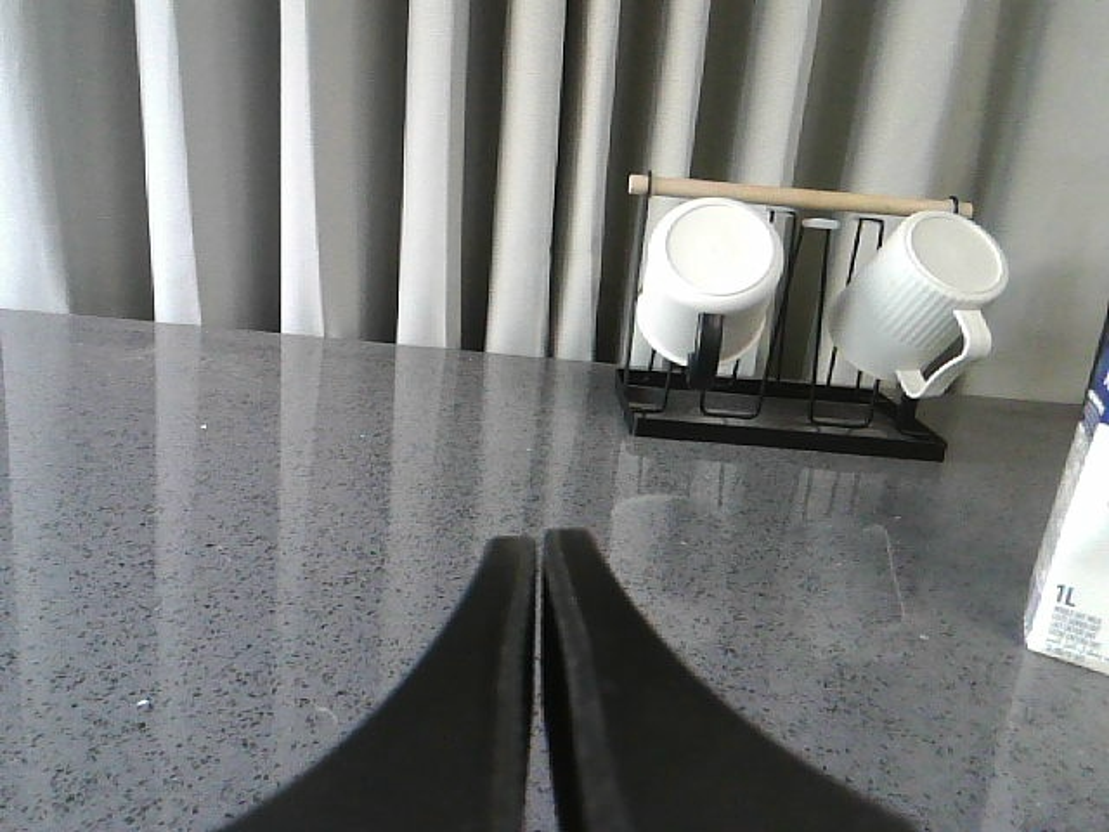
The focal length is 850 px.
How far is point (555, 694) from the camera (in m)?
0.090
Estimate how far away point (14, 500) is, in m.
0.436
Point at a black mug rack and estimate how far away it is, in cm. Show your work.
Location: (745, 420)
Edges: (780, 447), (801, 189)
Span in pixels = √((801 - 780)² + (447 - 189)²) = 259 px
Actual span ≈ 18.6 cm
Depth = focal length · actual span / span in pixels = 850 · 18.6 / 259 = 61.0 cm
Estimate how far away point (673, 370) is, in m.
0.694
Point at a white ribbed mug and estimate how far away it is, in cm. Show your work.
Location: (919, 295)
Edges: (872, 258), (985, 356)
Span in pixels = √((985 - 872)² + (356 - 258)²) = 150 px
Actual span ≈ 9.6 cm
Depth = focal length · actual span / span in pixels = 850 · 9.6 / 150 = 54.4 cm
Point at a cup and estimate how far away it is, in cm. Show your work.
Location: (714, 250)
Edges: (645, 270), (774, 295)
Span in pixels = √((774 - 645)² + (295 - 270)²) = 131 px
Actual span ≈ 8.5 cm
Depth = focal length · actual span / span in pixels = 850 · 8.5 / 131 = 55.2 cm
